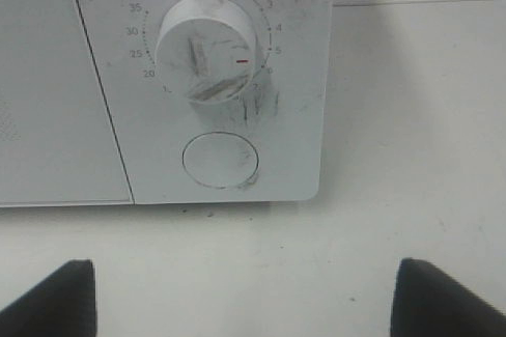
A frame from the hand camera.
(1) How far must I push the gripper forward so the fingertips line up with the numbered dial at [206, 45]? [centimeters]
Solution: In the pointing direction, the distance still to close between the jaws and the numbered dial at [206, 45] is 8.4 centimeters.
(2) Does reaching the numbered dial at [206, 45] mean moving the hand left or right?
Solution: In the photo, the numbered dial at [206, 45] is found to the left of the gripper.
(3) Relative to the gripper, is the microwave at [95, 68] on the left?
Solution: Yes
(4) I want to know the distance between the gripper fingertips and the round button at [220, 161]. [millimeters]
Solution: Measured at the fingertips, my distance to the round button at [220, 161] is 126 millimeters.
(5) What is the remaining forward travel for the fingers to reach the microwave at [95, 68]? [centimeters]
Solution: The axial distance from the jaws to the microwave at [95, 68] is 11.1 centimeters.
